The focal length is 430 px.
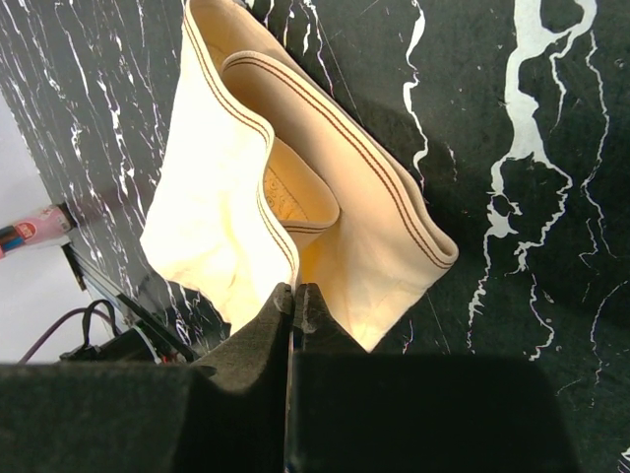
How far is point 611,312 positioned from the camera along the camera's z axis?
12.8 centimetres

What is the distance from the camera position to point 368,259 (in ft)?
0.597

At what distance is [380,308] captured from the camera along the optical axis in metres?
0.190

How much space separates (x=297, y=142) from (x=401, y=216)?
5.7cm

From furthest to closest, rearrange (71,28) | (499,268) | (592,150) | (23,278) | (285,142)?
(23,278)
(71,28)
(285,142)
(499,268)
(592,150)

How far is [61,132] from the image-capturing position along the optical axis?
0.469 m

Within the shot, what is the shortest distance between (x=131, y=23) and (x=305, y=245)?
18.5cm

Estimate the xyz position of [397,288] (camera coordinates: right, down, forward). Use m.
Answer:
(0.034, 0.022, 0.178)

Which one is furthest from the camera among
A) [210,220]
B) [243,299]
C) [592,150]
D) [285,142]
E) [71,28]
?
[71,28]

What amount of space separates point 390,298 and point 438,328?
0.025 meters

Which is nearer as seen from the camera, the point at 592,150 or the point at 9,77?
the point at 592,150

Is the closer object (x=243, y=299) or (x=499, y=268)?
(x=499, y=268)

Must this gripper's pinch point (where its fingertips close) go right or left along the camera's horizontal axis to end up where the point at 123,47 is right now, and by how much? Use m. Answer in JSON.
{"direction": "left", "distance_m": 0.119}

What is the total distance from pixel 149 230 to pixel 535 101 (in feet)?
0.856

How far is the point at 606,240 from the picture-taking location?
0.121 m

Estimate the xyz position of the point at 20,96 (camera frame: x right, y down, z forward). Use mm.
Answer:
(-366, -174, 529)

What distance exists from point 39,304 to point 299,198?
725 mm

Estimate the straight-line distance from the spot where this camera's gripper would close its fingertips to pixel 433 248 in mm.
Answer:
50

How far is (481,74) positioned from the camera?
0.126 metres

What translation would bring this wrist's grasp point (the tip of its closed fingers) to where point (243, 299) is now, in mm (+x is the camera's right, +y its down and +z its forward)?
(-42, 24, 144)

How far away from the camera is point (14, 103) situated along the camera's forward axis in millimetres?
572

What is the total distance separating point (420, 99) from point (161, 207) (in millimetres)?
189

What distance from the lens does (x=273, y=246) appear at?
17.9 cm

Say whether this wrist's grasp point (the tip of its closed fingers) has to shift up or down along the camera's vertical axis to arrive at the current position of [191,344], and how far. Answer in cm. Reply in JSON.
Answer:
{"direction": "down", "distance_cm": 9.7}

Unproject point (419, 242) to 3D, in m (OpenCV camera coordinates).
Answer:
(0.038, 0.002, 0.154)

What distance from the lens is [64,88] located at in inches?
15.67

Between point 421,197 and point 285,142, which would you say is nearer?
point 421,197
